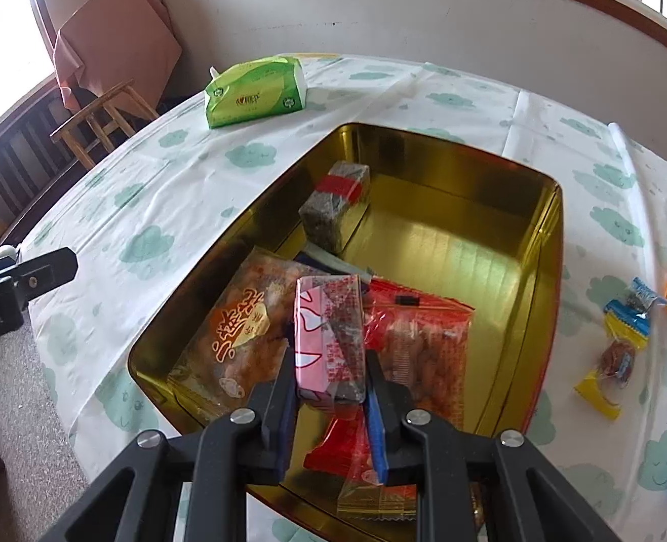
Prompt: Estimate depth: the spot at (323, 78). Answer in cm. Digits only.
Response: 44.3

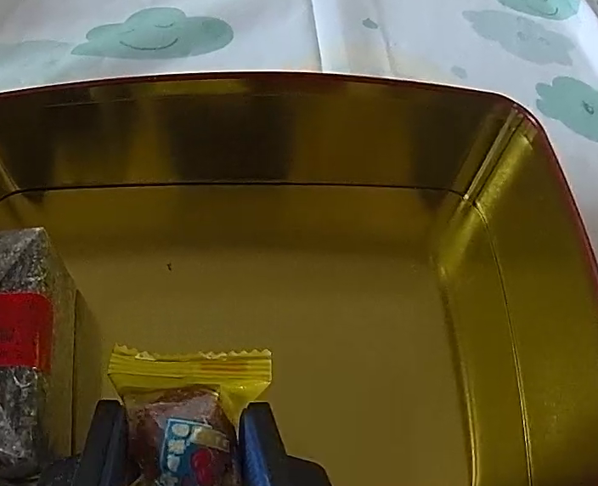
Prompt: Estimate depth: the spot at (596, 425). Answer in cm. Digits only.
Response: 10.6

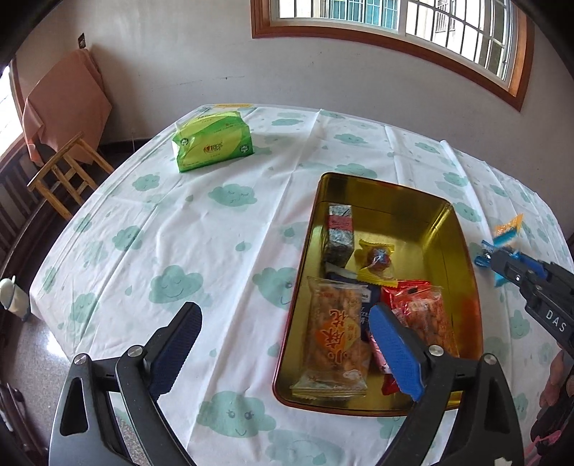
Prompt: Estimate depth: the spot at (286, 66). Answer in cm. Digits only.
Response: 89.2

